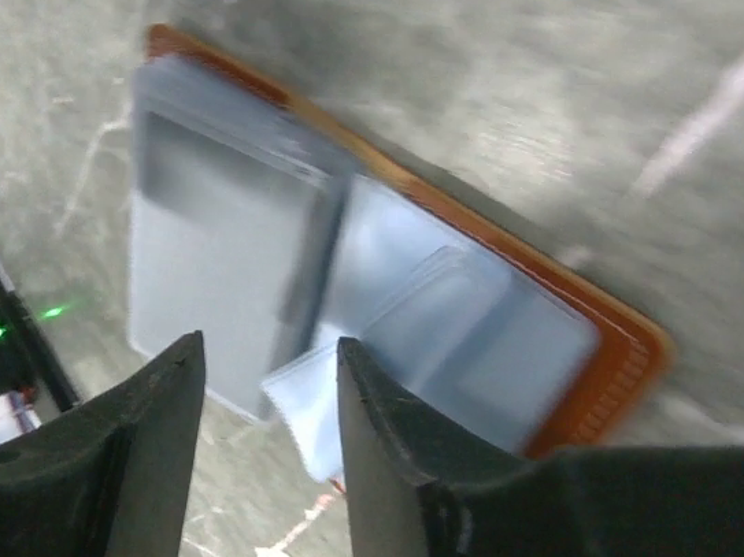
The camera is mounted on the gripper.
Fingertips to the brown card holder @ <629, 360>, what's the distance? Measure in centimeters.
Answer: I estimate 7.9cm.
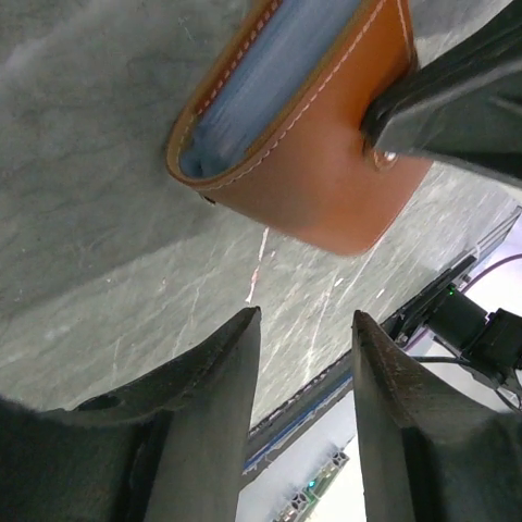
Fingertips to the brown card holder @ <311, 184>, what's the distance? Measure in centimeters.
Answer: I estimate 4.2cm.
